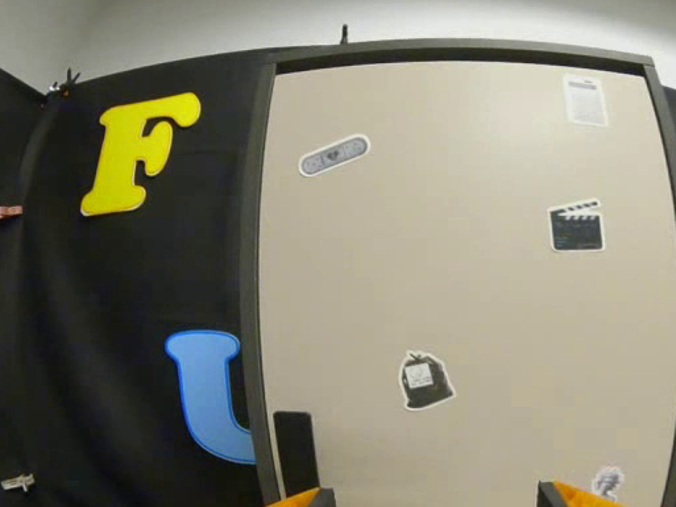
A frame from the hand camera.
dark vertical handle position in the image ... (294, 448)
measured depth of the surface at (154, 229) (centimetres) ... 88.5
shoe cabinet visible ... YES.
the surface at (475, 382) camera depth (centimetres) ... 30.5
